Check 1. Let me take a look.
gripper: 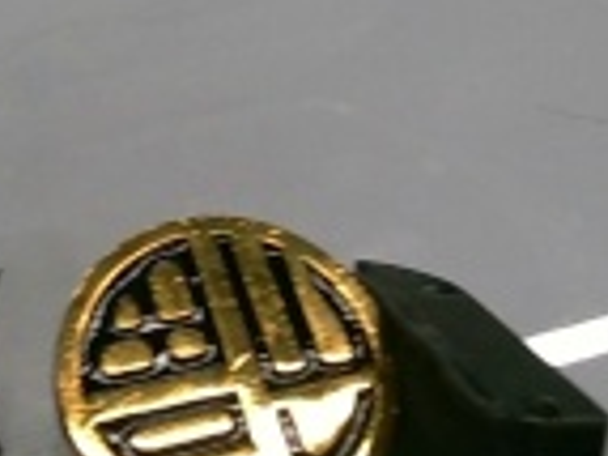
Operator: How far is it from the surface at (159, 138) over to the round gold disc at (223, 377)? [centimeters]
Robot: That's roughly 7.1 cm.
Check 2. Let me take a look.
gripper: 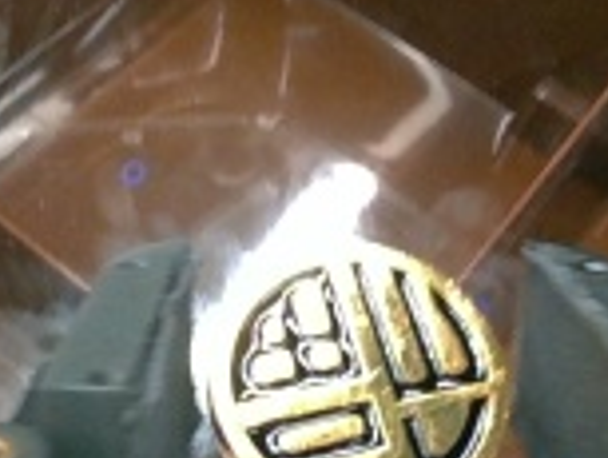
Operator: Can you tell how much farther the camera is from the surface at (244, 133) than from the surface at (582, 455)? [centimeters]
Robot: Something like 13.0 cm.
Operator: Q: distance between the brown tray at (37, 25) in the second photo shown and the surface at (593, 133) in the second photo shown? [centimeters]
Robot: It's about 13.8 cm.
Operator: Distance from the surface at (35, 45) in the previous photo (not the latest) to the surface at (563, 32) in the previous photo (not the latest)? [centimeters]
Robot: Around 9.0 cm.
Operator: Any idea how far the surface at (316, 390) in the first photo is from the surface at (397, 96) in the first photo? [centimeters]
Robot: Around 8.5 cm, point to point.
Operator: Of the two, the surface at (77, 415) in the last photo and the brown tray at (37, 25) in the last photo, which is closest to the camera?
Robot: The surface at (77, 415) in the last photo, it seems.
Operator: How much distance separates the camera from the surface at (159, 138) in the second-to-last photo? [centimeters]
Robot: Somewhere near 14.6 cm.
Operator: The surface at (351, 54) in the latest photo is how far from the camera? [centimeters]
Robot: Maybe 23.5 cm.
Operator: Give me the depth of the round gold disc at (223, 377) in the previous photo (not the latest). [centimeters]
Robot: It's about 8.2 cm away.
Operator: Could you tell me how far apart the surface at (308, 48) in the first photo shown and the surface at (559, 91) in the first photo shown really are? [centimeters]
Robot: It's about 4.2 cm.
